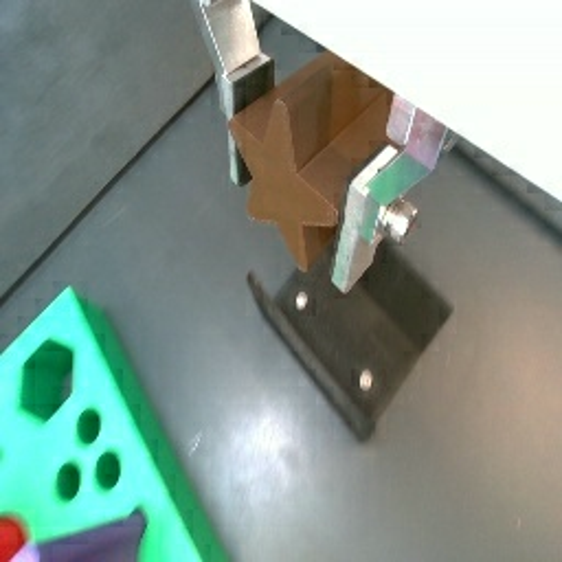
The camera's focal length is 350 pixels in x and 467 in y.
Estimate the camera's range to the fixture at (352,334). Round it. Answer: 30 cm
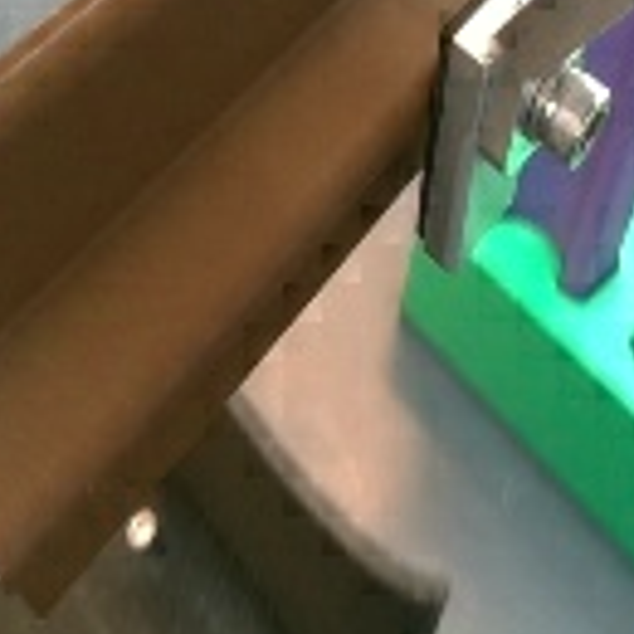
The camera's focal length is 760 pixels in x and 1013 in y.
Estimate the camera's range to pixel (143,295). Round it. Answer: 12 cm
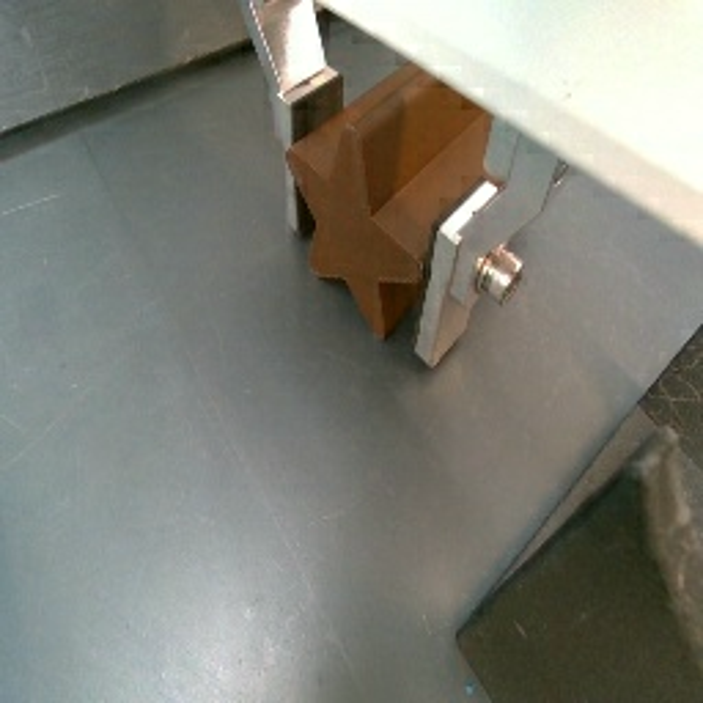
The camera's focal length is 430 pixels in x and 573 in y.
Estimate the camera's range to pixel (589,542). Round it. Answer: 5 cm
